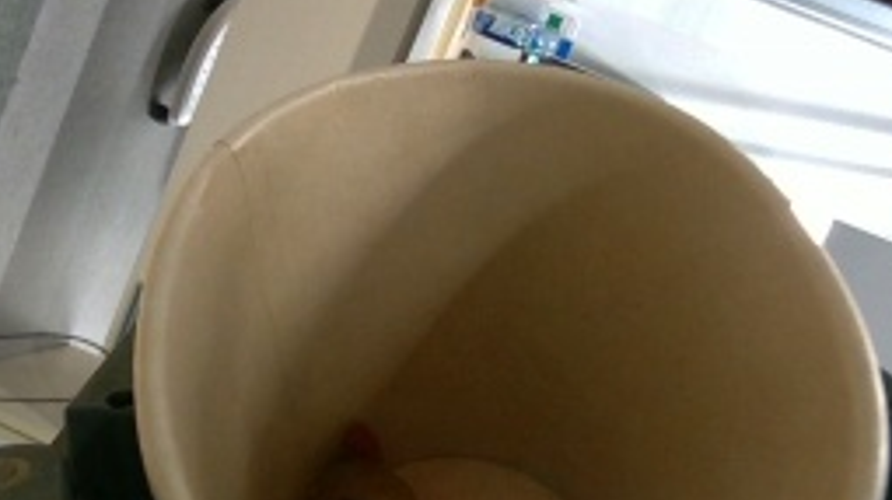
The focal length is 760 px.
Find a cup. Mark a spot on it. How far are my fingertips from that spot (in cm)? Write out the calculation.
Where the fingertips would meet: pixel (456, 320), depth ≈ 11.2 cm
Cup: pixel (568, 312), depth ≈ 12.3 cm
Ahead = object depth − fingertip depth = 12.3 − 11.2 = 1.1 cm
Right of the fingertips ≈ 1.9 cm
Down from the fingertips ≈ -0.1 cm
Straight-line distance = √(ahead² + right² + down²) = √(1.1² + 1.9² + (-0.1)²) = 2.2 cm
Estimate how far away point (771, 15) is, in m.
1.357
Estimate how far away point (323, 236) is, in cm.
10.3
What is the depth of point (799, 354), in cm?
8.0
